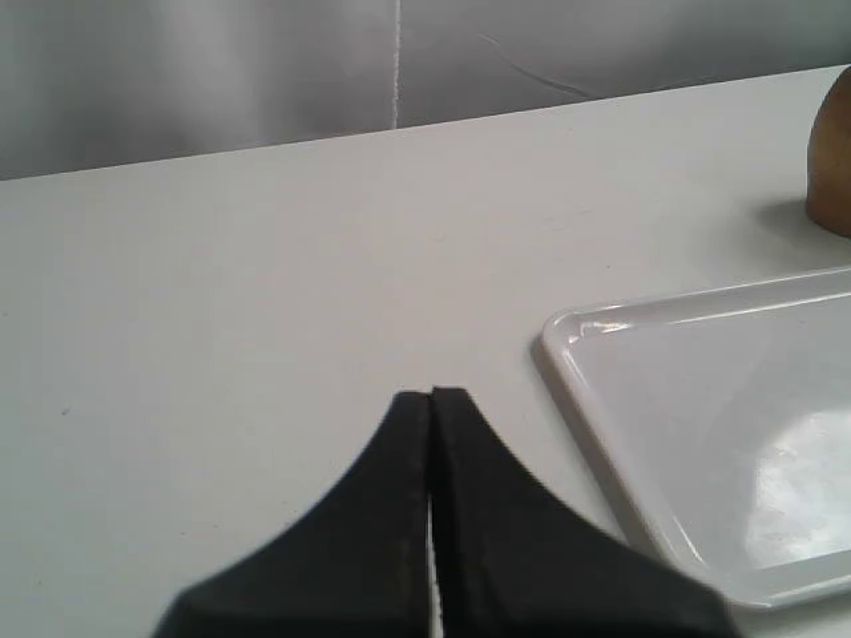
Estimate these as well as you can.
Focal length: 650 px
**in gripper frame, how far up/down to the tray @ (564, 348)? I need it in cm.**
down 8.6

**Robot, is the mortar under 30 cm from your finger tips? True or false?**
false

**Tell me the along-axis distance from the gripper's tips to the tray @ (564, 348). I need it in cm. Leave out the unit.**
22.7

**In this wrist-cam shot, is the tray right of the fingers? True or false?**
true

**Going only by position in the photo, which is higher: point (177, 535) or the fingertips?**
the fingertips

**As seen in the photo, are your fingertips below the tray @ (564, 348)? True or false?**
true

